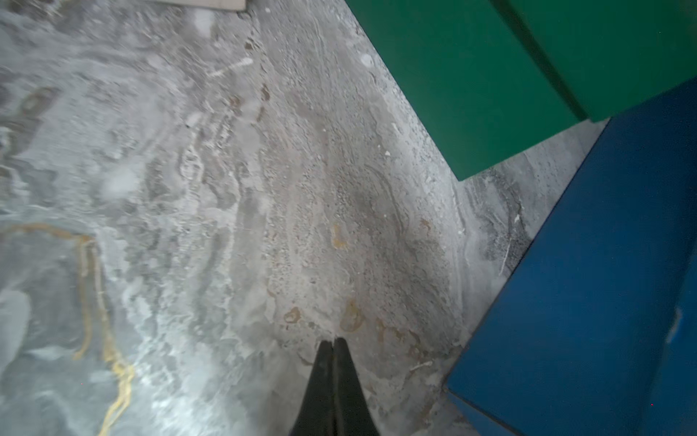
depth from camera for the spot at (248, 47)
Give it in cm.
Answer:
16.3cm
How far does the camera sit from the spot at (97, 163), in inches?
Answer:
5.0in
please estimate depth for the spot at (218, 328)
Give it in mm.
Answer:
122mm
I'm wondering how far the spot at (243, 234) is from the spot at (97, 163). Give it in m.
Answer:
0.081m
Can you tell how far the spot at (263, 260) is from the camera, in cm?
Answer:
13.5cm
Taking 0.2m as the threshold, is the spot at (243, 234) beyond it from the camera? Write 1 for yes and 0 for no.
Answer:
0
